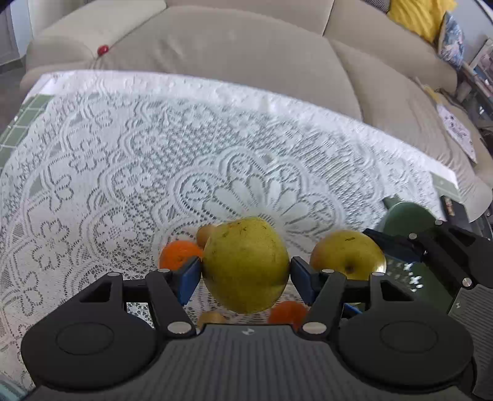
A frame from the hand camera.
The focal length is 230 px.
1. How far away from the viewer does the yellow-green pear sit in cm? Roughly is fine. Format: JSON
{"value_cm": 13}
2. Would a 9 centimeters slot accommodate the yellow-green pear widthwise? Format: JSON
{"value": true}
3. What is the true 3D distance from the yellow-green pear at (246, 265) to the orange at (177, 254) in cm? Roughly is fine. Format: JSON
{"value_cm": 10}
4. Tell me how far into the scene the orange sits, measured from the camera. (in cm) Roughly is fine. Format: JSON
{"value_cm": 21}
